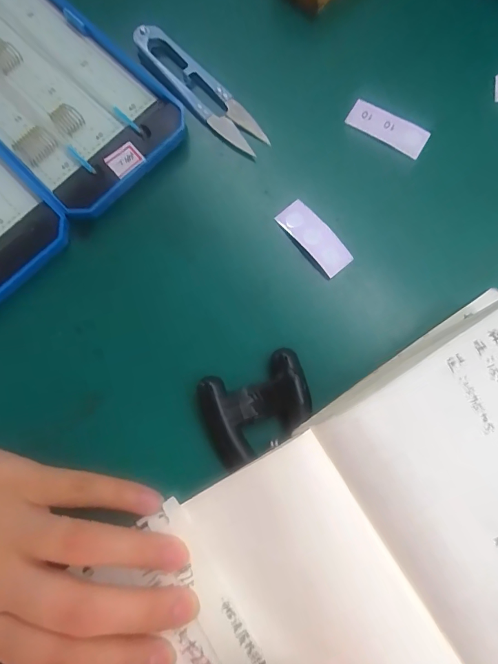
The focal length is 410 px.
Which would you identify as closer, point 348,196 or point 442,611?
point 442,611

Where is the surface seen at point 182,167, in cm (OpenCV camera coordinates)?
(-3.9, -9.6, 23.3)

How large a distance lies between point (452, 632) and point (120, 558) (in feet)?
0.452

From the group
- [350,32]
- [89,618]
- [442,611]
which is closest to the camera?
[89,618]

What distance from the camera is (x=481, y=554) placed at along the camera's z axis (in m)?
0.176

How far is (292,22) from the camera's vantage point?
0.811 feet

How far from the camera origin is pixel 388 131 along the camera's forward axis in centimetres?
23.2

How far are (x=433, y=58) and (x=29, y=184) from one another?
0.252 metres

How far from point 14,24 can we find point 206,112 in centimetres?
14.3

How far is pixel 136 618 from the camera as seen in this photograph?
6.61 inches

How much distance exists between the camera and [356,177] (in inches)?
9.29

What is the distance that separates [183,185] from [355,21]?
14.9 centimetres

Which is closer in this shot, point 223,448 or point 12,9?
point 223,448

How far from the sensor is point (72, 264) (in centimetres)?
22.1

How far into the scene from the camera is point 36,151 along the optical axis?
0.221 meters

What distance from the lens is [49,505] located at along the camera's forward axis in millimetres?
182

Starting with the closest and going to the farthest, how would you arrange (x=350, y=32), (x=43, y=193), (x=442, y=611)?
(x=442, y=611), (x=43, y=193), (x=350, y=32)

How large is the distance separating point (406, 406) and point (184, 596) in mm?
122

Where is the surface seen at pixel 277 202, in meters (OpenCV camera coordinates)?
(0.016, -0.072, 0.225)

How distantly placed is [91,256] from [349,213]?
147mm

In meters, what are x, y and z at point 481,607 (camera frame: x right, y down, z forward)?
(0.093, 0.109, 0.178)

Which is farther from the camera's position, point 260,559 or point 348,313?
point 348,313

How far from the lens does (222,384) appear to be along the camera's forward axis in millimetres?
204
